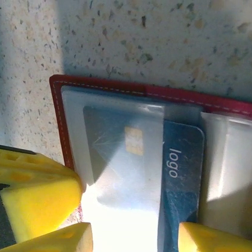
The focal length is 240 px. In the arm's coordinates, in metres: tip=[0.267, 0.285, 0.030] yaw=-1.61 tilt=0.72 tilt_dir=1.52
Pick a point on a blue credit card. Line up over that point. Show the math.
Blue credit card: pixel (182, 174)
Going straight down, the gripper lands at: (158, 214)
Offset right in the picture ≈ 0.010 m
Offset up in the picture ≈ 0.024 m
Picture right, in the arm's axes = (cos(yaw), sin(yaw)) = (cos(-1.61), sin(-1.61)) = (-0.039, -0.999)
Picture up, in the arm's axes = (-sin(yaw), cos(yaw)) = (0.999, -0.039)
Move = offset right · picture right + offset up · picture up = 0.010 · (-0.039, -0.999) + 0.024 · (0.999, -0.039) = (0.024, -0.011) m
New position = tip + move = (0.267, 0.285) + (0.024, -0.011) = (0.291, 0.274) m
Distance to move = √(0.024² + (-0.011)²) = 0.026 m
Lined up already (within 0.02 m)? 0.026 ≥ 0.02, so no
